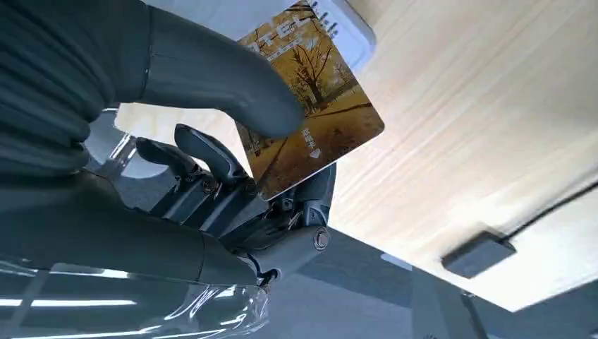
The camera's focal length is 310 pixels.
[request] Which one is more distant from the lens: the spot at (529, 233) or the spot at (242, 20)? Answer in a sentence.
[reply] It's the spot at (529, 233).
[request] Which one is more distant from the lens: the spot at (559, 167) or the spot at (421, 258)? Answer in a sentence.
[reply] It's the spot at (421, 258).
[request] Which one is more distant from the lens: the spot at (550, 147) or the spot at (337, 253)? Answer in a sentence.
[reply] It's the spot at (337, 253).
